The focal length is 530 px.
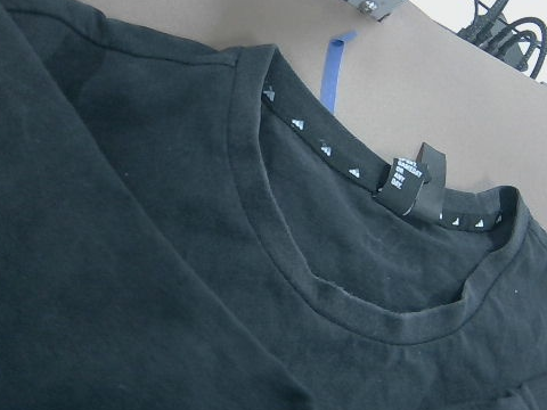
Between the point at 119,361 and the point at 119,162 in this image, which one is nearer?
the point at 119,361

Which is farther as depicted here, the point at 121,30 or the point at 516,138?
the point at 516,138

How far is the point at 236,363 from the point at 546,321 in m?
0.22

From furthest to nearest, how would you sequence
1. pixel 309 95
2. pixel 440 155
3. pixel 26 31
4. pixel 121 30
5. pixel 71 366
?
1. pixel 440 155
2. pixel 309 95
3. pixel 121 30
4. pixel 26 31
5. pixel 71 366

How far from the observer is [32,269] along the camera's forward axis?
0.18m

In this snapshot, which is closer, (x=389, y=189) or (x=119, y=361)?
(x=119, y=361)

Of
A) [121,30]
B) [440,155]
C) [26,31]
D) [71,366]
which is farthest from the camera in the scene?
[440,155]

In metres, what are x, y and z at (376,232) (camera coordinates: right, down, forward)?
(0.054, 0.015, 0.283)

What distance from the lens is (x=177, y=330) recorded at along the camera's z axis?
204mm

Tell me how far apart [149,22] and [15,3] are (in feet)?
0.20

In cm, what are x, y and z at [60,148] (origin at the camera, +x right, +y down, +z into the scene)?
(-8.1, -2.1, 19.9)

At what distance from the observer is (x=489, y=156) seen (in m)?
0.35

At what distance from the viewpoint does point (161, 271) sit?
8.15 inches

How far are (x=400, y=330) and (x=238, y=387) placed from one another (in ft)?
0.32

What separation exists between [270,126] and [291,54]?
0.166 ft

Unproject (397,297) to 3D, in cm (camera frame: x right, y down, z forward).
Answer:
(6.4, 4.8, 27.7)

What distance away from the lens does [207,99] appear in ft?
0.79

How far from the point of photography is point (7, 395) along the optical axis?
0.568 feet

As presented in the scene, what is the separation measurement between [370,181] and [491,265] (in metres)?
0.09

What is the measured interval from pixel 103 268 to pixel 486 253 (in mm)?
227

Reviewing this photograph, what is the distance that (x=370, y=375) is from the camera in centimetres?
25.3

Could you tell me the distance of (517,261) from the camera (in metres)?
0.33

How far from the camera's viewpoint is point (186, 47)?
24.6 cm
